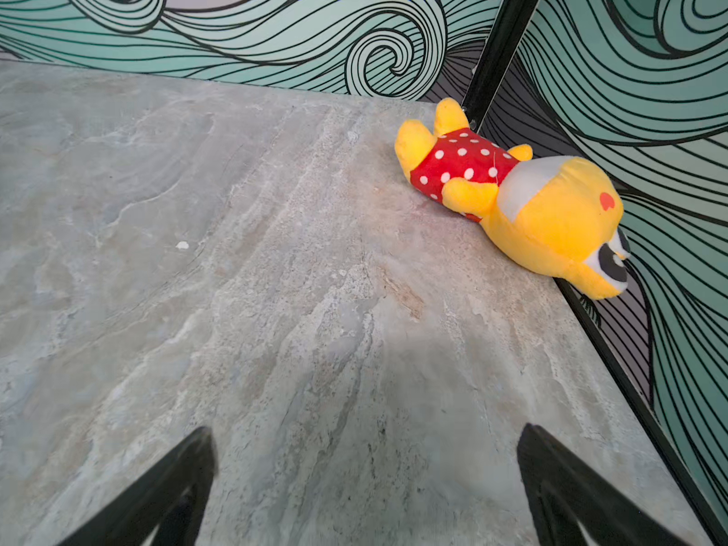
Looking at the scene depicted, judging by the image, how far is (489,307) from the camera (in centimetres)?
26.5

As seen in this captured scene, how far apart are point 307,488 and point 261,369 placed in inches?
2.66

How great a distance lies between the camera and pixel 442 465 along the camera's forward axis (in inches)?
7.34

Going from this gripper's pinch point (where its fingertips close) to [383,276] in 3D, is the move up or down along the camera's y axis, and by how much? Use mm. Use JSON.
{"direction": "up", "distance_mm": 47}

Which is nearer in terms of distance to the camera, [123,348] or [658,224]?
[123,348]

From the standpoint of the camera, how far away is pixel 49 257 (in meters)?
0.20

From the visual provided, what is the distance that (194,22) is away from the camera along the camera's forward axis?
14.68 inches

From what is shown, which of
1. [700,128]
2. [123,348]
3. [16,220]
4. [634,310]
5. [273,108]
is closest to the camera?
[123,348]

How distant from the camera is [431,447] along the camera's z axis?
19.1cm

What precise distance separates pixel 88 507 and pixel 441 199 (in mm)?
300

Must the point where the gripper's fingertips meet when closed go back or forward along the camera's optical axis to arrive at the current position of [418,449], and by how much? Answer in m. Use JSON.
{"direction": "forward", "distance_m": 0.092}

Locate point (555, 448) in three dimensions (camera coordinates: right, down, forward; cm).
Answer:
(5.0, 4.3, 8.2)

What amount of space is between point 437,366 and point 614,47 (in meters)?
0.35

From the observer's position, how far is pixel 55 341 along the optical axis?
176 mm

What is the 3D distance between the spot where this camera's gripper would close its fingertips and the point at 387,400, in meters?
0.11

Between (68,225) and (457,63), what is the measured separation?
50.8cm

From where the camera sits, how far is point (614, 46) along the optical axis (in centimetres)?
30.5

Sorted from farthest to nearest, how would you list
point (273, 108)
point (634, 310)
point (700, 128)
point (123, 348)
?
point (273, 108)
point (634, 310)
point (700, 128)
point (123, 348)

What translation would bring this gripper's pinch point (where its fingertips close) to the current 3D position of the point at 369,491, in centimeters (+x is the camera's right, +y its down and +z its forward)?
(0.3, 6.3, 7.5)

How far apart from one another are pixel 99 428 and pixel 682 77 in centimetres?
47.2

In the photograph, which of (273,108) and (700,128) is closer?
(700,128)

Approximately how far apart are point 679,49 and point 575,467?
0.35 m

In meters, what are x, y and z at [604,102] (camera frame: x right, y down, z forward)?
(0.246, -0.164, 0.317)

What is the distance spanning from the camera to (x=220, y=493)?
0.510 ft

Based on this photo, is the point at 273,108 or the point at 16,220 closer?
the point at 16,220

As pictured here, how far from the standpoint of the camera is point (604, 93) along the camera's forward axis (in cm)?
31.5

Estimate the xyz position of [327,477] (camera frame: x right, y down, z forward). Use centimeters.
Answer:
(-2.0, 10.5, 16.9)
